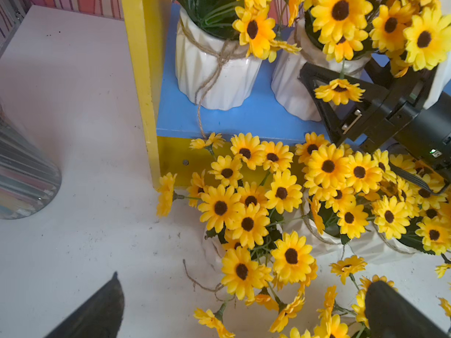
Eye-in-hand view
[request] Ignore everything else; how wide is the sunflower near x=294, y=260?
[reply] 1.3 in
[request] Of the two, the sunflower near x=294, y=260 and the blue board near x=259, y=117, which is closest to the camera?
[reply] the sunflower
